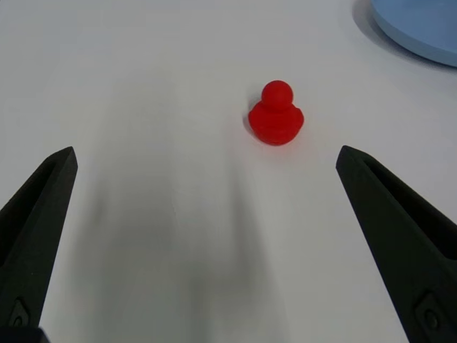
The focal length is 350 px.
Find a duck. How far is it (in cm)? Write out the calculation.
Location: (275, 115)
Endpoints: (261, 141), (292, 92)
Size in pixels = √((292 - 261)² + (141 - 92)²) = 58 px
Physical size ≈ 4.7 cm
Distance from the camera = focal length × physical size / size in pixels = 350 × 4.7 / 58 = 28.4 cm
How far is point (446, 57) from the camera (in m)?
0.324
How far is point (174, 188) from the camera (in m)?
0.276
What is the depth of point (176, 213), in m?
0.262
